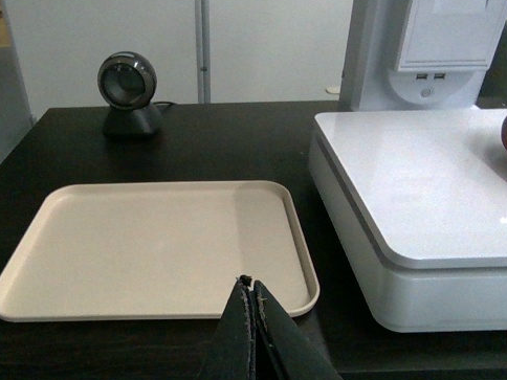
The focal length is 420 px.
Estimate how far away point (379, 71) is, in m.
0.58
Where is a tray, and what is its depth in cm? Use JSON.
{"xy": [159, 250], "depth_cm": 44.8}
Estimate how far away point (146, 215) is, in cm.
50.4
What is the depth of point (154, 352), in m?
0.35
